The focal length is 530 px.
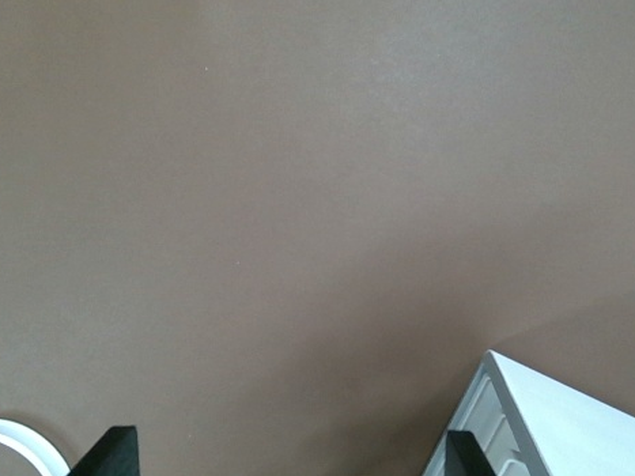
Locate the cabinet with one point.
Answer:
[601, 469]

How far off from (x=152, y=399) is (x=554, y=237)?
0.39 metres

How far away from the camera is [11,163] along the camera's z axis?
19.36 inches

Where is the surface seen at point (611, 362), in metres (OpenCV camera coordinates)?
(0.243, 0.103, 0.423)

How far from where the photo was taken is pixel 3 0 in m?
0.47

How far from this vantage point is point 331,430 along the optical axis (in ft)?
1.55

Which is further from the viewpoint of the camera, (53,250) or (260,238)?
(53,250)

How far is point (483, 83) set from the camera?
16.23 inches

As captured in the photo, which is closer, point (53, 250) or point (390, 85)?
point (390, 85)

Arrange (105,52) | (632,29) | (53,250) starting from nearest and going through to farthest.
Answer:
(632,29), (105,52), (53,250)

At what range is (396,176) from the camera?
0.43 m

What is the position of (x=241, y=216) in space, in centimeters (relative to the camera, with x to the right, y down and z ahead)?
(-6.6, -1.8, 46.1)

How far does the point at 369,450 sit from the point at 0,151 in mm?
436

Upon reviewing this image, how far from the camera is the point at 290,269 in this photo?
18.10 inches

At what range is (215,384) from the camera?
487 mm

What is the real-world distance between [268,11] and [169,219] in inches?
7.70

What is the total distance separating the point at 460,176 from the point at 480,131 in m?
0.04

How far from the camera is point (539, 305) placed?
427mm
